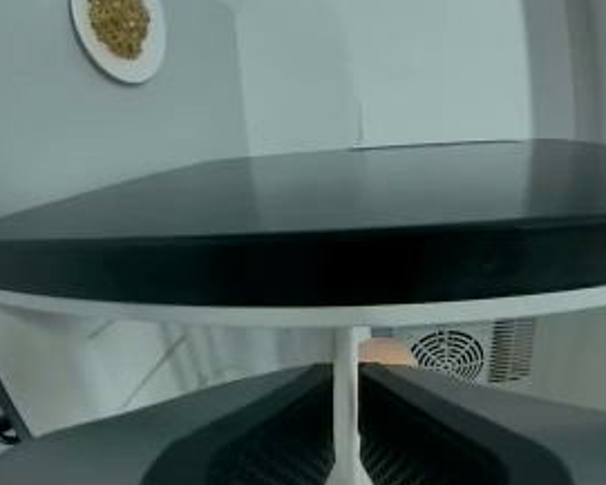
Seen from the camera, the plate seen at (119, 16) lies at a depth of 29.4 cm.
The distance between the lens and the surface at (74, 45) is 25.8 cm.
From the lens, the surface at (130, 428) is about 7.5 cm away.
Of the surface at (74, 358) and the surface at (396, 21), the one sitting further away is the surface at (396, 21).
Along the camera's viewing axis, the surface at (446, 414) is 7.3 cm out.
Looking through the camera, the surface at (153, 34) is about 35.0 cm away.
